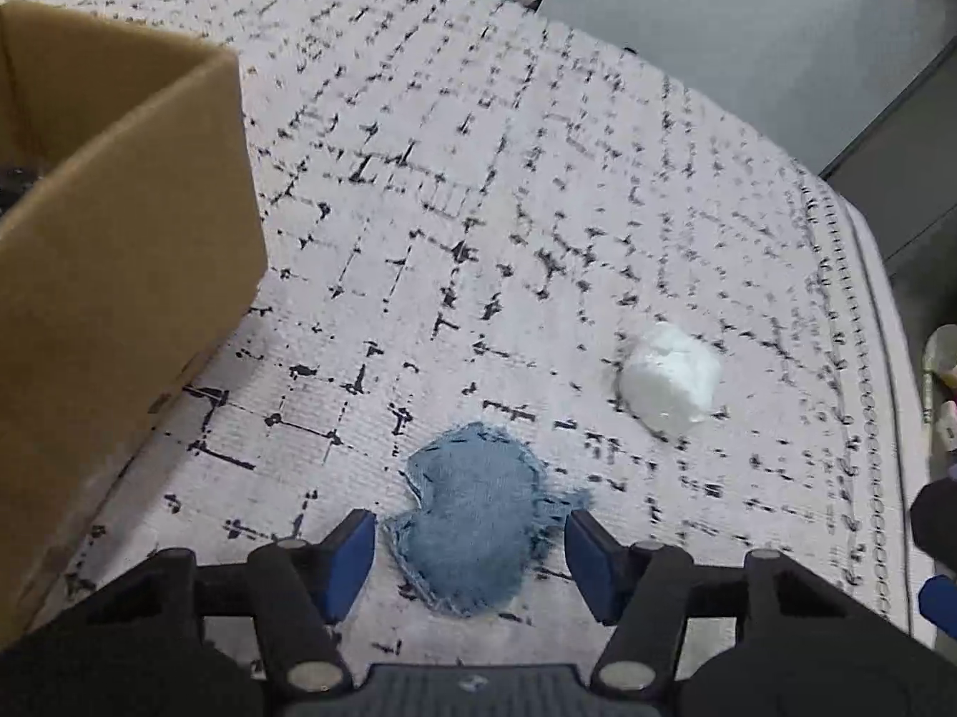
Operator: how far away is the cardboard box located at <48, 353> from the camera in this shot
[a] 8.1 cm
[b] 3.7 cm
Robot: [a] 8.1 cm
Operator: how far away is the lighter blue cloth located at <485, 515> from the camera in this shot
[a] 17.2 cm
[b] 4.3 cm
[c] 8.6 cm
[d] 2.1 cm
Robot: [a] 17.2 cm
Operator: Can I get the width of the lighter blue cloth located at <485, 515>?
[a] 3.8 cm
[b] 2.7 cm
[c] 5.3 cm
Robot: [c] 5.3 cm
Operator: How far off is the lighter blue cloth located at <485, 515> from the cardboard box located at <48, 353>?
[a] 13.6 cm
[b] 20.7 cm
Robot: [a] 13.6 cm
